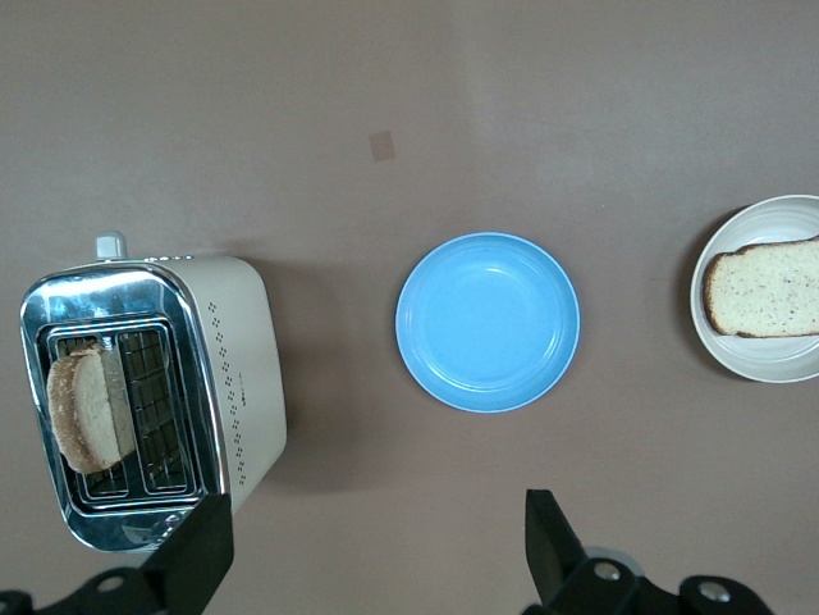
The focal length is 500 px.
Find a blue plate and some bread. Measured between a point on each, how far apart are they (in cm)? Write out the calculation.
Blue plate: pixel (488, 317), depth: about 55.4 cm
Bread: pixel (760, 288), depth: about 52.3 cm
Gap in the image plane: about 28.8 cm
Depth gap = 55.4 - 52.3 = 3.1 cm
Straight-line distance = sqrt(gap in the image plane^2 + depth gap^2) = sqrt(28.8^2 + 3.1^2) = 29.0 cm
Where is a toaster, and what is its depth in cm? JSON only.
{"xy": [186, 320], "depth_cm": 39.4}
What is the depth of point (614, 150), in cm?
53.0
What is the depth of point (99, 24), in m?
0.542
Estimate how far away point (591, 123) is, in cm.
52.8
